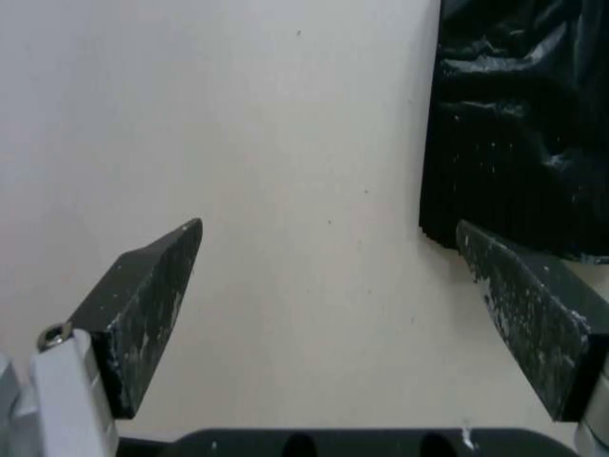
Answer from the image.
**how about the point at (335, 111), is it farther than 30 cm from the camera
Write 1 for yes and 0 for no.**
1

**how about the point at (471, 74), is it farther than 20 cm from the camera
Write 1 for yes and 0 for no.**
1

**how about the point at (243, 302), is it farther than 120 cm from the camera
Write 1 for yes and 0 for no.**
0

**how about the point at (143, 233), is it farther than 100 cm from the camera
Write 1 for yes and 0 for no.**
0

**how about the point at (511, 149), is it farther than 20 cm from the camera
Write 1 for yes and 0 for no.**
1

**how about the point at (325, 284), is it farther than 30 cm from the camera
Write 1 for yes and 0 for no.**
1

